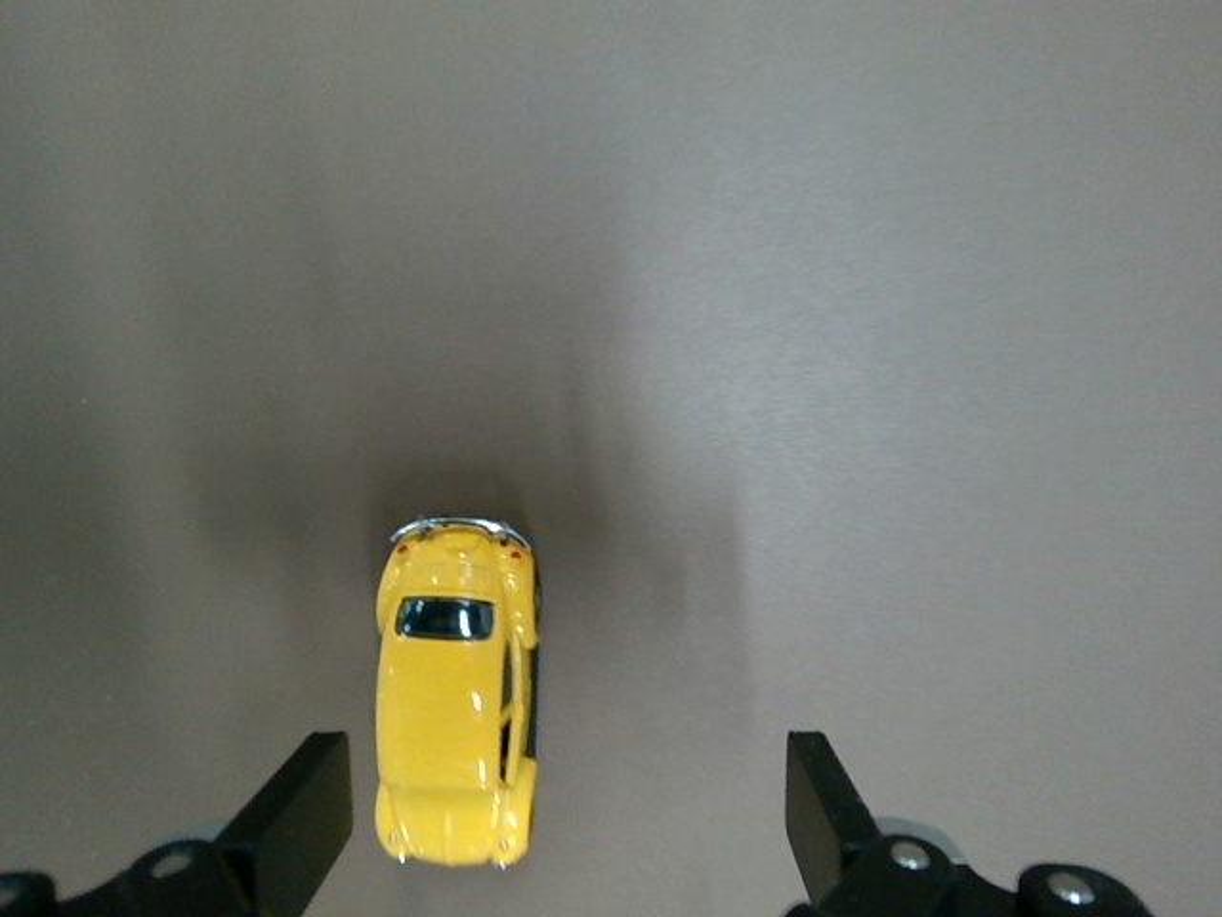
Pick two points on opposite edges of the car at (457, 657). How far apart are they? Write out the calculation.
Actual size: about 10.2 cm
Endpoints: (455, 863), (459, 518)
Size in the image = sqrt((459 - 455)^2 + (863 - 518)^2) = 345 px
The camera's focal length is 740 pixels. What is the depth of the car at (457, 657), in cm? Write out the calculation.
Distance = focal length * actual size / size in the image = 740 * 10.2 / 345 = 21.9 cm
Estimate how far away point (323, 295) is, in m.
0.213
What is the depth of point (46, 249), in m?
0.212
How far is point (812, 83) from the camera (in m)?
0.202
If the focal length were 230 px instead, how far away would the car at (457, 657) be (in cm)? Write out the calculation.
Distance = focal length * actual size / size in the image = 230 * 10.2 / 345 = 6.8 cm
